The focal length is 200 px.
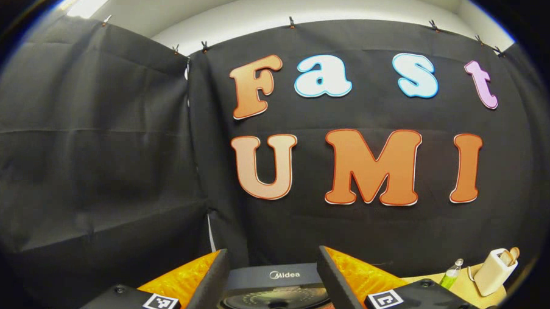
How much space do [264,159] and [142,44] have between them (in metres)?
0.904

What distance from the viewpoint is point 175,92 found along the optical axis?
0.908 metres

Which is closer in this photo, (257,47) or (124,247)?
(124,247)

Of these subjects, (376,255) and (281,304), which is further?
(376,255)

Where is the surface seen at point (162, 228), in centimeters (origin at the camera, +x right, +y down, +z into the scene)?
(-48.5, 35.8, 68.6)

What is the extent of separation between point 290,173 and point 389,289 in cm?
72.9

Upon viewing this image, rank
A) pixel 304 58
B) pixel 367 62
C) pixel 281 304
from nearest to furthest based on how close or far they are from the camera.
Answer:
pixel 281 304 → pixel 367 62 → pixel 304 58

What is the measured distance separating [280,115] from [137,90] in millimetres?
656

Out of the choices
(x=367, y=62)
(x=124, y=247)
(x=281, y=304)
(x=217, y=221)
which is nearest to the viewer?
(x=281, y=304)

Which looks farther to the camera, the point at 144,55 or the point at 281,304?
the point at 144,55

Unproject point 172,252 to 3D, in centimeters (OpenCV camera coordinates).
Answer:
(-46.8, 50.4, 69.8)

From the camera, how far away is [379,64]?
0.620 metres

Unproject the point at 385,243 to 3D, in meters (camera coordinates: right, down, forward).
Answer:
(0.445, 0.387, 0.606)

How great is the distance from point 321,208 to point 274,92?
591 mm

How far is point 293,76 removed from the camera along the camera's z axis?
30.64 inches

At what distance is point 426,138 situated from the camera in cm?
55.2

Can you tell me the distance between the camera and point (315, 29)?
0.732 m

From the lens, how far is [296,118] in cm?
77.5

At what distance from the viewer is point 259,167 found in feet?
2.851

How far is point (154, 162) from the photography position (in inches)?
28.69

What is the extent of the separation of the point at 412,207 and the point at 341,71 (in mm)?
655

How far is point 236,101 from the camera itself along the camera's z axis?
0.902 meters

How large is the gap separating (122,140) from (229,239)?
83.1 centimetres
